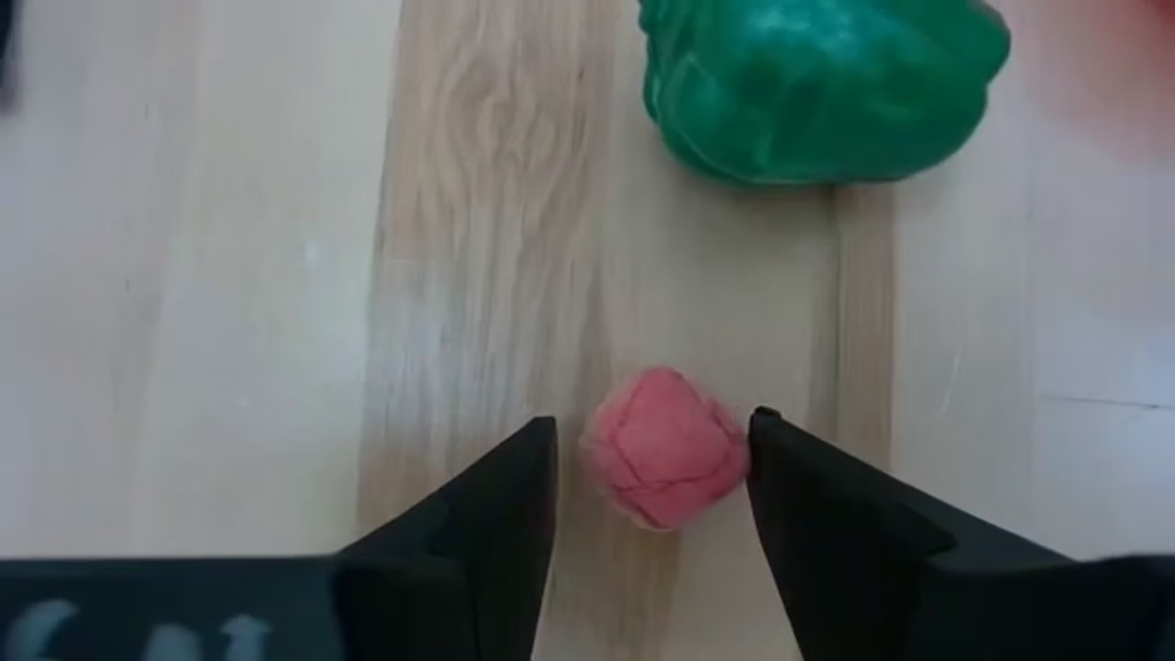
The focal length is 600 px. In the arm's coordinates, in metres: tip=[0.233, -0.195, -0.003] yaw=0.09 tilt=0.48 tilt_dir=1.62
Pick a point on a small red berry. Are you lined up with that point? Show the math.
Small red berry: at (665, 450)
Spot straight below the gripper: (647, 440)
Error right in the picture ≈ 0.002 m
Error up in the picture ≈ -0.001 m
Picture right, in the arm's axes = (cos(yaw), sin(yaw)) = (cos(0.09), sin(0.09)) = (0.996, 0.090)
Picture up, in the arm's axes = (-sin(yaw), cos(yaw)) = (-0.090, 0.996)
Move = error right * picture right + error up * picture up = 0.002 * (0.996, 0.090) + (-0.001) * (-0.090, 0.996) = (0.002, -0.001) m
New position = tip + move = (0.233, -0.195) + (0.002, -0.001) = (0.235, -0.196) m
Distance to move = sqrt(0.002^2 + (-0.001)^2) = 0.002 m
Lined up (within 0.02 m)? 0.002 < 0.02, so yes
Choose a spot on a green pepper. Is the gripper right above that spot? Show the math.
Green pepper: at (819, 83)
Spot straight below the gripper: (647, 440)
Error right in the picture ≈ 0.022 m
Error up in the picture ≈ 0.050 m
Picture right, in the arm's axes = (cos(yaw), sin(yaw)) = (cos(0.09), sin(0.09)) = (0.996, 0.090)
Picture up, in the arm's axes = (-sin(yaw), cos(yaw)) = (-0.090, 0.996)
Move = error right * picture right + error up * picture up = 0.022 * (0.996, 0.090) + 0.050 * (-0.090, 0.996) = (0.017, 0.052) m
New position = tip + move = (0.233, -0.195) + (0.017, 0.052) = (0.250, -0.143) m
Distance to move = sqrt(0.017^2 + 0.052^2) = 0.055 m
Lined up (within 0.02 m)? 0.055 >= 0.02, so no
